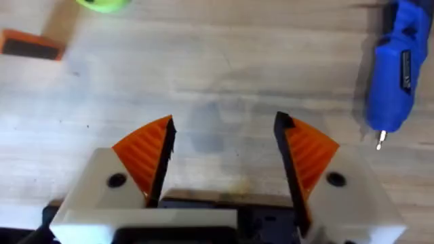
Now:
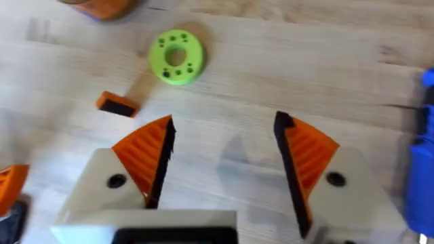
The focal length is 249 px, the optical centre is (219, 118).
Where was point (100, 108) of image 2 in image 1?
[4, 51]
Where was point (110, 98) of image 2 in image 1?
[14, 38]
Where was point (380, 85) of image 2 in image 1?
out of view
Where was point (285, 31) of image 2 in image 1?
out of view
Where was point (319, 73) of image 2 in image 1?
out of view
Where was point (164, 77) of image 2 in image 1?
[87, 3]
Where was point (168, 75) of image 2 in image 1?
[92, 0]
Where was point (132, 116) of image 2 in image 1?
[57, 59]
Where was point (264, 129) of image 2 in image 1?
[221, 53]
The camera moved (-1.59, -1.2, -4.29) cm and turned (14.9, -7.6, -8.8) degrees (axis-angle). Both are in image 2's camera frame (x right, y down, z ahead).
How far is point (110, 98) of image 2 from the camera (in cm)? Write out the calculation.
In image 1: (14, 38)
Lens distortion: small
With the camera's turn undone = (14, 38) rotated by (-14.9, 7.6, 8.8) degrees = (81, 86)
Shift in x = 81 - 110 = -29 px
Pixels from centre = 81 - 219 = -138 px
Depth = (focal length × move right - pixels from centre × move ahead) / shift = (249 × (-1.59) - (-138) × (-4.29)) / (-29) = (-395.91 - 592.02) / (-29) = -987.93 / (-29) = 34.1 cm
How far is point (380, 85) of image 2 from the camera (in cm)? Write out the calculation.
In image 1: out of view, so can't triangulate
Depth ≈ 36.0 cm
